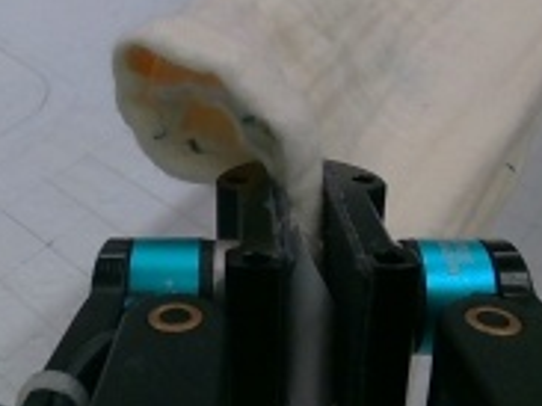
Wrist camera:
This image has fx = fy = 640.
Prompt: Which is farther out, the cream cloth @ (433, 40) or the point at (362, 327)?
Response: cream cloth @ (433, 40)

